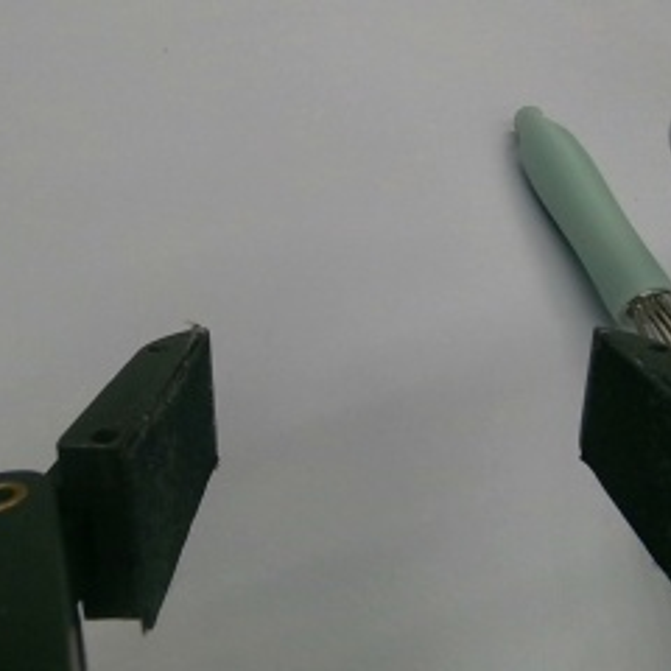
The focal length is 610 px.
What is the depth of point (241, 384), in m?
0.202
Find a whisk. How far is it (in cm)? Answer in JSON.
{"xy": [633, 286], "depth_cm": 20.5}
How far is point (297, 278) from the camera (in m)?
0.230
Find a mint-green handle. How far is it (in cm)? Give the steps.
Position in the image: (563, 174)
Endpoints: (561, 225), (610, 193)
Apparent size = sqrt((610 - 561)^2 + (225 - 193)^2) = 59 px
Physical size ≈ 2.2 cm
Distance = focal length * physical size / apparent size = 610 * 2.2 / 59 = 22.7 cm
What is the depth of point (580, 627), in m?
0.165
